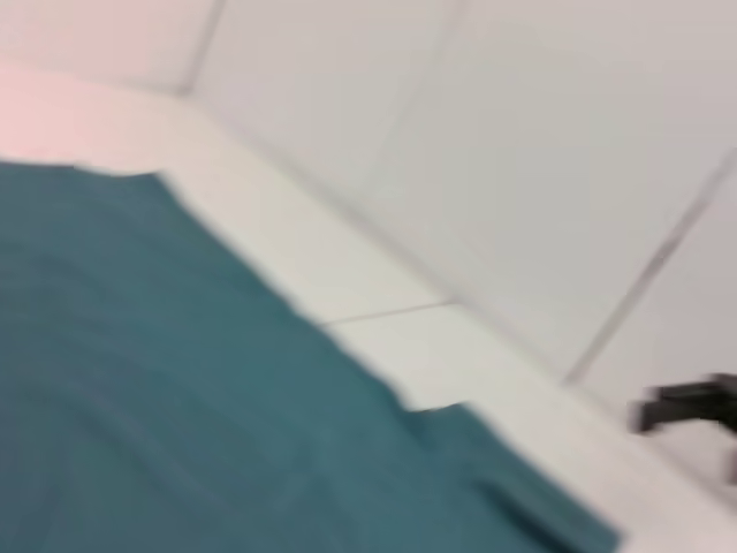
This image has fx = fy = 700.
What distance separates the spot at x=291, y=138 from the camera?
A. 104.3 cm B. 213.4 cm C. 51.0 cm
A.
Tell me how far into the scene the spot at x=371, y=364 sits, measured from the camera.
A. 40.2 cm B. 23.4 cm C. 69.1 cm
C.
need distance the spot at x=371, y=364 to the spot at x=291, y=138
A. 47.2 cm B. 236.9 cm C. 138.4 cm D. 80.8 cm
A.
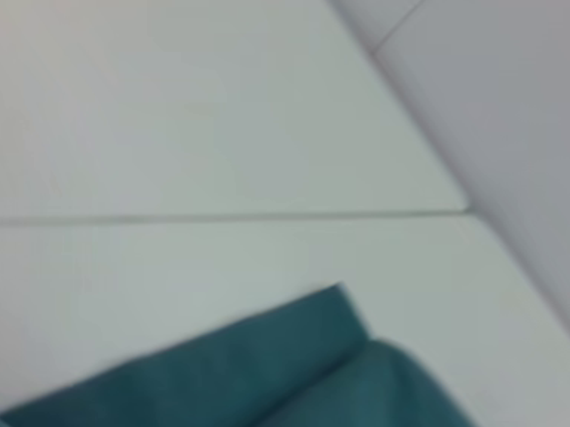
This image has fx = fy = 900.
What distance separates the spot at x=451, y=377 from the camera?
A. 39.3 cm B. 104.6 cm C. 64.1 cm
C.
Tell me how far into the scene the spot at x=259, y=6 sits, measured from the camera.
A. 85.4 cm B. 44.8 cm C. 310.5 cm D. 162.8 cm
A.
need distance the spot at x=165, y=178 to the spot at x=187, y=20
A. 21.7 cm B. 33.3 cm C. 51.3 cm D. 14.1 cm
A.
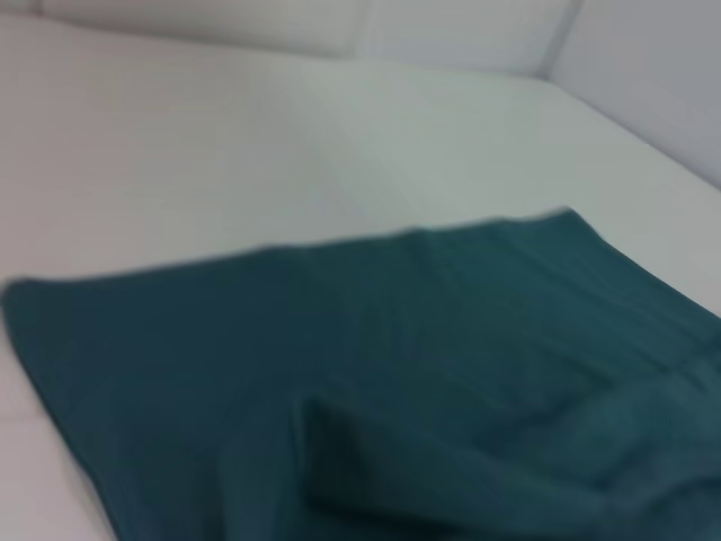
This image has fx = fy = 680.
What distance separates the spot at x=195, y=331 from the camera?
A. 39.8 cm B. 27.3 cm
A.
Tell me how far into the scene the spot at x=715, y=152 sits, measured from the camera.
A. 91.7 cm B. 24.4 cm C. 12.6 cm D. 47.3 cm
A.
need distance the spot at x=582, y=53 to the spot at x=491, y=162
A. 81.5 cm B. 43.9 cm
B.
